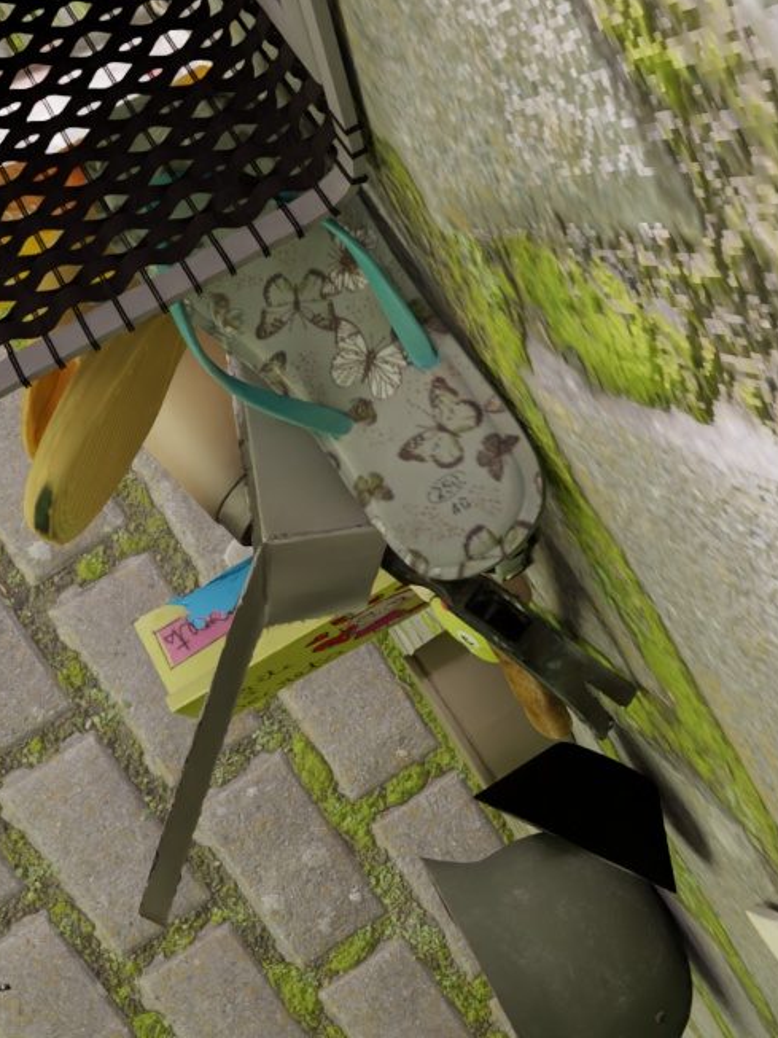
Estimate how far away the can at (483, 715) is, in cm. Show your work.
Edge pixels: (405, 627), (500, 778)
Actual size ≈ 13.4 cm
Apparent size = sqrt((500 - 405)^2 + (778 - 627)^2) = 178 px
Focal length ≈ 1460 px
Depth = focal length * actual size / apparent size = 1460 * 13.4 / 178 = 109.9 cm
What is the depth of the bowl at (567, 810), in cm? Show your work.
Edge pixels: (476, 793), (675, 888)
Actual size ≈ 12.5 cm
Apparent size = sqrt((675 - 476)^2 + (888 - 793)^2) = 221 px
Depth = focal length * actual size / apparent size = 1460 * 12.5 / 221 = 82.6 cm
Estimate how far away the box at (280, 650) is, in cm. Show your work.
Edge pixels: (168, 708), (399, 581)
Actual size ≈ 19.0 cm
Apparent size = sqrt((399 - 168)^2 + (708 - 581)^2) = 264 px
Depth = focal length * actual size / apparent size = 1460 * 19.0 / 264 = 105.1 cm
